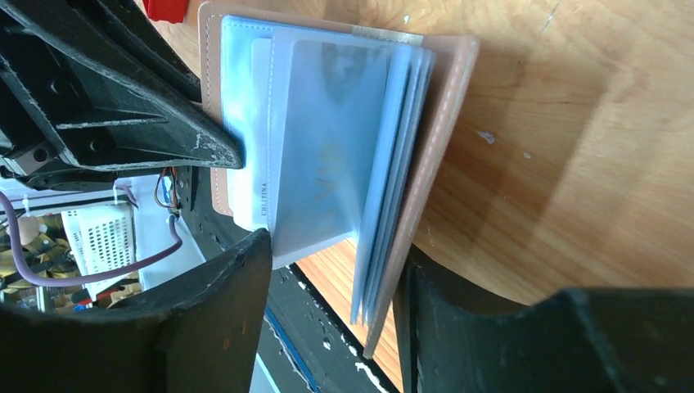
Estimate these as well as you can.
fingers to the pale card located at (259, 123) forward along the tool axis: 32 mm
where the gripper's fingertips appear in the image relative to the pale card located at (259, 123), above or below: Below
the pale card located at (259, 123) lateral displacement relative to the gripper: Left 29 mm
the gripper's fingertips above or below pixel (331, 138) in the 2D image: Below
